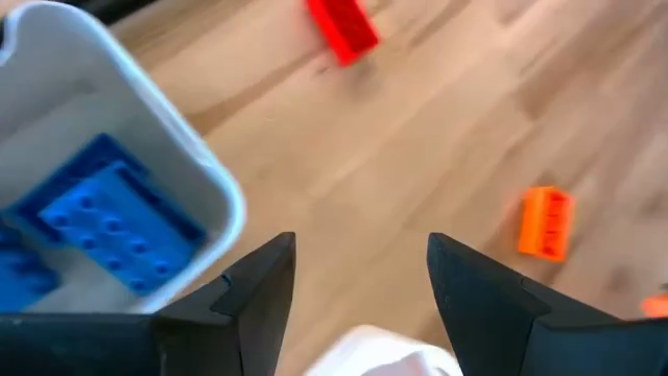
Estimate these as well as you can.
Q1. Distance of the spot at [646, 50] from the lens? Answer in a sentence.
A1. The camera is separated from the spot at [646, 50] by 42.4 centimeters.

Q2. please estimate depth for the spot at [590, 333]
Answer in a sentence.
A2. The image puts the spot at [590, 333] at a depth of 5.0 centimeters.

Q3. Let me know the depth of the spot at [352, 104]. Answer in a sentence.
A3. The spot at [352, 104] lies at roughly 28.4 centimeters from the camera.

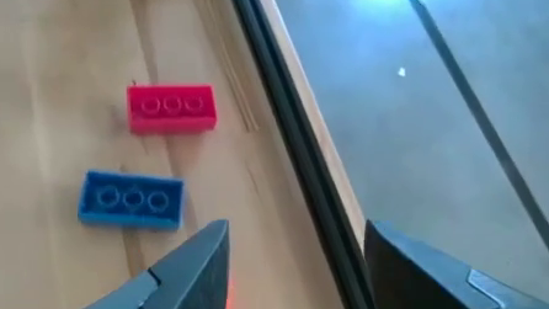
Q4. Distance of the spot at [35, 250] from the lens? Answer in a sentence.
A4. The camera is separated from the spot at [35, 250] by 25.0 centimeters.

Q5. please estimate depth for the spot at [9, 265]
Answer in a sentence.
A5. The image puts the spot at [9, 265] at a depth of 24.2 centimeters.

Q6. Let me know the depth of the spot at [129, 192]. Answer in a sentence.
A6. The spot at [129, 192] lies at roughly 26.2 centimeters from the camera.

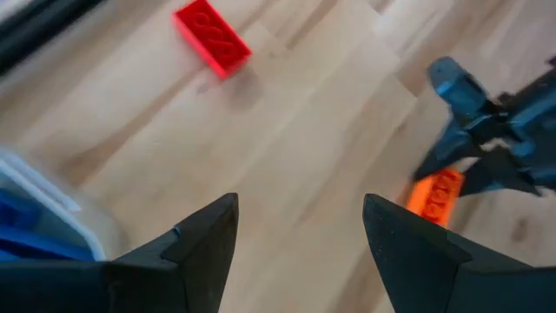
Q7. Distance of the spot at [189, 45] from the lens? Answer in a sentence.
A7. The camera is separated from the spot at [189, 45] by 25.1 centimeters.

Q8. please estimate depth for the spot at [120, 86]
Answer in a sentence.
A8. The image puts the spot at [120, 86] at a depth of 23.2 centimeters.

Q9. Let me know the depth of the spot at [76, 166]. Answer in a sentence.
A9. The spot at [76, 166] lies at roughly 21.7 centimeters from the camera.

